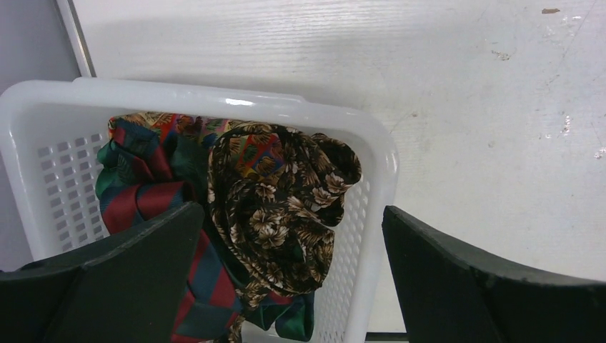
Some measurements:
Q1. Tell me the gap between the fingertips and the fabric seen at 283,173. Use centimetres. Round it.
A1. 10

Q2. Operator check: the basket seen at 56,113 left or right of TCP?
A2. left

Q3. what's the forward distance to the basket seen at 56,113 from the fingertips along the gripper's pointing direction
Use centimetres. Round it.
A3. 9

